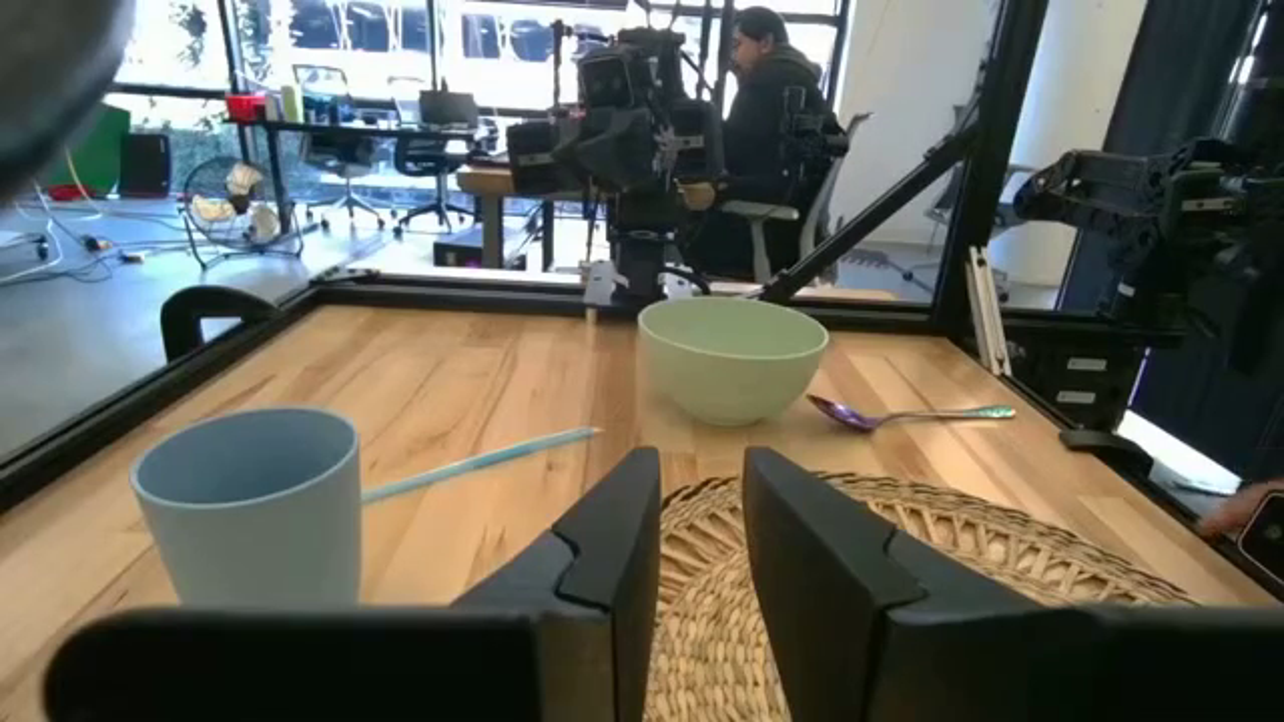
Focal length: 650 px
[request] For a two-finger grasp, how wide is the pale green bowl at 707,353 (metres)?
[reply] 0.137
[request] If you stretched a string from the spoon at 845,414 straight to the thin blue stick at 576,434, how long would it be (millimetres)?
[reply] 224
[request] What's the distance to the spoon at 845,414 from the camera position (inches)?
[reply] 21.4
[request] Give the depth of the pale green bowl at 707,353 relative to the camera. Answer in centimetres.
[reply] 47.4
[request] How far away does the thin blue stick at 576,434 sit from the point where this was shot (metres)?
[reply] 0.503
